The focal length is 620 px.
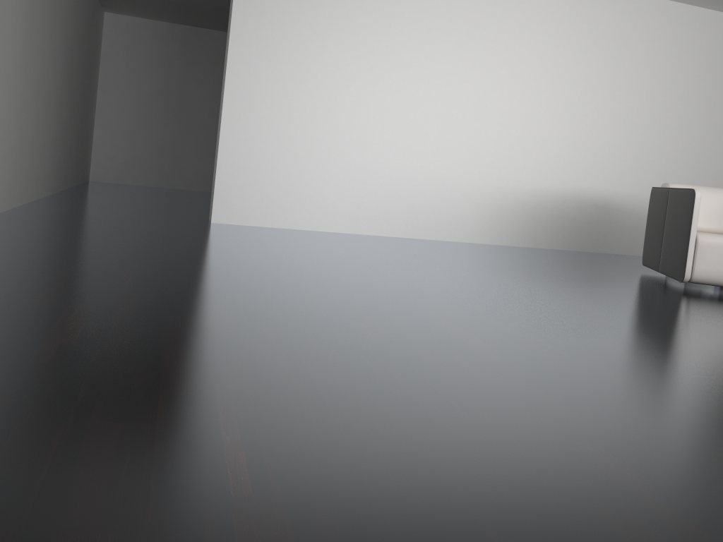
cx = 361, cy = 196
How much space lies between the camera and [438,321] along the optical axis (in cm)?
240

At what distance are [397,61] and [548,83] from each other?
1480 millimetres

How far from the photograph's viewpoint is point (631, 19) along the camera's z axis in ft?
19.4

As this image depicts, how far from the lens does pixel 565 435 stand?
142 centimetres

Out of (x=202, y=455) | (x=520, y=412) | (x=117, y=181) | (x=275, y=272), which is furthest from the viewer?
(x=117, y=181)

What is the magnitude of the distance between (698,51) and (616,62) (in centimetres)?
97

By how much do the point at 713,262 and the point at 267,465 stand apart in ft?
12.2

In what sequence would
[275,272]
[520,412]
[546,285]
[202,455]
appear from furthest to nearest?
[546,285]
[275,272]
[520,412]
[202,455]

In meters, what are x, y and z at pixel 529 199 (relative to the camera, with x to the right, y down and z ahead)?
(1.55, 0.03, 5.74)

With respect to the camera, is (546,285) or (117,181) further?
(117,181)

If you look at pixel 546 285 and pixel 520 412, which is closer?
pixel 520 412

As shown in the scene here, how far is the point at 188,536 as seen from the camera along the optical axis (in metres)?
0.89

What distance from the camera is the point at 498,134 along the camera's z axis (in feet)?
18.4

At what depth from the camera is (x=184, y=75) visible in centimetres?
861

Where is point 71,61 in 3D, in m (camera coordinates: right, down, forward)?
(-2.91, -1.35, 6.24)

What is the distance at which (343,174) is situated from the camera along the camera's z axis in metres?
5.22

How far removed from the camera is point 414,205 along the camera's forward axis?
5.42m

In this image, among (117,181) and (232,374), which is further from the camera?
(117,181)

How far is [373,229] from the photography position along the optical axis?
5.33 meters

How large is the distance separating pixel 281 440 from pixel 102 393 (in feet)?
1.43

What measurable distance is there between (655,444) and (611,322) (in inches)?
54.3

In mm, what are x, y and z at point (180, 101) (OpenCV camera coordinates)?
(-2510, -1319, 8615)

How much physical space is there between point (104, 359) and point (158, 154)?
7.40m
